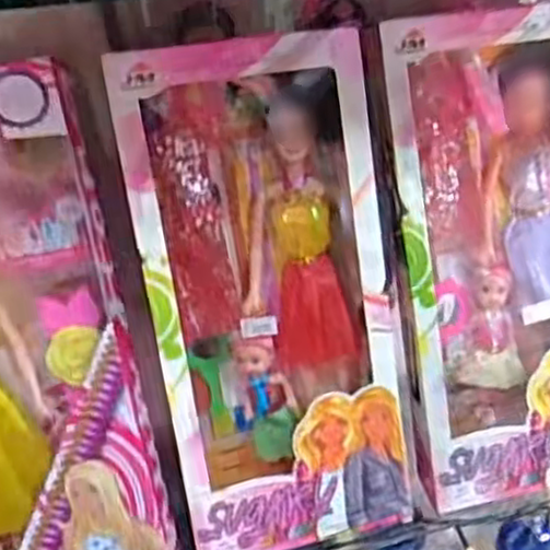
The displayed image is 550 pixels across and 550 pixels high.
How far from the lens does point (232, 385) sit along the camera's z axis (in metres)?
0.530

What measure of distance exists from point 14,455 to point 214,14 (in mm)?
301

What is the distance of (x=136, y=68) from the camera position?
42.7cm

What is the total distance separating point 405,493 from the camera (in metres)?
0.516

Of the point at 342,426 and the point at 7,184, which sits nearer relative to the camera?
the point at 7,184

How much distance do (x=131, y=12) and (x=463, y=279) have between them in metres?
0.285

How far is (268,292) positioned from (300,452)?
0.103 m

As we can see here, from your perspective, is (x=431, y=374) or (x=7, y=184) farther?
(x=431, y=374)

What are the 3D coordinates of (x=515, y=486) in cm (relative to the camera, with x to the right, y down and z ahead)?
(16.2, 14.2, 51.9)

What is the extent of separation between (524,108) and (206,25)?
0.222 metres

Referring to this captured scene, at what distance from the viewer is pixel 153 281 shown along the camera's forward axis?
0.464m

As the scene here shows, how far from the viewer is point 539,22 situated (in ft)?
1.525

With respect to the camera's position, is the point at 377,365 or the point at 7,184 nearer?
the point at 7,184

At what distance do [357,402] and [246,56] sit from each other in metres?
0.223

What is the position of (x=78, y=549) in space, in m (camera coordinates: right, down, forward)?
(-0.107, 0.151, 0.463)

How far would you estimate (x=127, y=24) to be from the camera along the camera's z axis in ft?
1.731

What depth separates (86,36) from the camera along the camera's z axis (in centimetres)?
52.8

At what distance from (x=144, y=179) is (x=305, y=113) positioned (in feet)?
0.356

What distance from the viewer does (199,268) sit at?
1.557 feet

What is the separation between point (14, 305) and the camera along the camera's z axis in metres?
0.473

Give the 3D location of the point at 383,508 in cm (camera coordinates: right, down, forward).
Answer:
(7.2, 15.3, 51.9)
